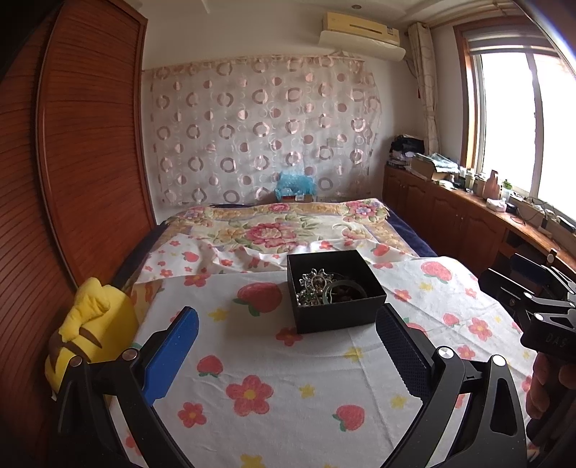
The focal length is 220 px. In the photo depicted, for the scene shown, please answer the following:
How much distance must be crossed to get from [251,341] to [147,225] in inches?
45.64

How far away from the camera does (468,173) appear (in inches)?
51.91

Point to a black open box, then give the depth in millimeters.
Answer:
[335, 292], 346 millimeters

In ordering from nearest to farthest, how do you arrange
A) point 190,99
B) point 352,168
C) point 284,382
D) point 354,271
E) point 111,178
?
point 284,382 → point 354,271 → point 111,178 → point 190,99 → point 352,168

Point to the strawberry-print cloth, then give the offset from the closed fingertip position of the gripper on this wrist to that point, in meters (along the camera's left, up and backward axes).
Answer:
[274,360], offset (0.017, -0.114, -0.128)

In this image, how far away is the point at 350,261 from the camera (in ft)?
1.270

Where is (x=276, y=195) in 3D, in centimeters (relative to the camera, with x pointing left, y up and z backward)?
(10.4, 47.0, -207.9)

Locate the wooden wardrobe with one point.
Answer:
(72, 162)

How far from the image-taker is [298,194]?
203.8 centimetres

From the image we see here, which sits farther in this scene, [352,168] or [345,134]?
[352,168]

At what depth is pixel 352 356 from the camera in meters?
0.258

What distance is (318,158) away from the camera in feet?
6.710

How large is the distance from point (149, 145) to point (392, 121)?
2497mm

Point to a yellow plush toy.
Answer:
(90, 335)

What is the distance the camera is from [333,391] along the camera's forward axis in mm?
216

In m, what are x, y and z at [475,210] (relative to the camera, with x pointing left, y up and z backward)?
(-1.227, 0.223, -1.043)

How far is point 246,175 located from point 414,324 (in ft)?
6.560

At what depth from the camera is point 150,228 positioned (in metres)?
1.153

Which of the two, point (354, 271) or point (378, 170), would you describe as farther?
point (378, 170)

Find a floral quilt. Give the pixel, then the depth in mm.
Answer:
(274, 230), 1210 mm

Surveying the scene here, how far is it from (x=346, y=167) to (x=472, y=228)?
1.340m

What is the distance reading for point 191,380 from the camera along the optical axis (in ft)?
0.728
